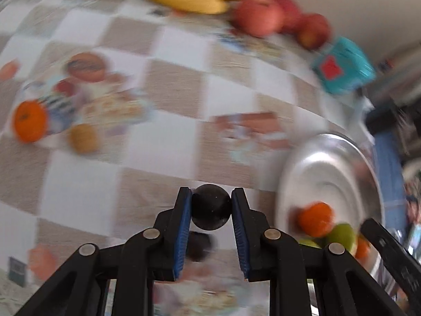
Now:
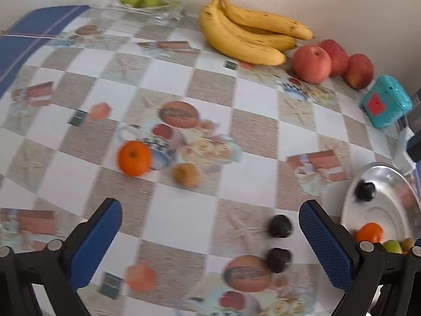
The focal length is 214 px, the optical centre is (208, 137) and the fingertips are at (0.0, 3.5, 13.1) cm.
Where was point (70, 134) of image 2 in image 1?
out of view
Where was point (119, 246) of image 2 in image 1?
[17, 226]
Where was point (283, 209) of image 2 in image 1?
[203, 181]
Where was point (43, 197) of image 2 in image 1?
out of view
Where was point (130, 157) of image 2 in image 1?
[22, 120]
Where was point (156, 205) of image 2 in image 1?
[52, 176]
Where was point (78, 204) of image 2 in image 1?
out of view
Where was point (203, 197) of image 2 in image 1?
[103, 166]
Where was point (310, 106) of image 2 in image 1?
[249, 61]
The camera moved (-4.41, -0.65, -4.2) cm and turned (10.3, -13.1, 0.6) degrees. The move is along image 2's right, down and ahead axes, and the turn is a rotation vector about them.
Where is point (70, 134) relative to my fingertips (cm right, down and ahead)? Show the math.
Match in image 1: out of view, so can't triangulate
Depth by eye ≈ 22.5 cm
Right of the camera ≈ -17.1 cm
Down from the camera ≈ -0.3 cm
Offset = (right, down, depth) - fingertips = (-17.1, -0.3, 22.5) - (0.0, 3.5, 13.1) = (-17.1, -3.8, 9.4) cm
Is that point where the fingertips would close? no
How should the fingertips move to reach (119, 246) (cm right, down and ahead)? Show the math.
Match in image 1: (17, 226)
Lens distortion: too large to triangulate
Depth by eye ≈ 17.3 cm
Right of the camera ≈ -8.6 cm
Down from the camera ≈ 10.5 cm
Offset = (right, down, depth) - fingertips = (-8.6, 10.5, 17.3) - (0.0, 3.5, 13.1) = (-8.6, 7.0, 4.2) cm
Is that point where the fingertips would close? no
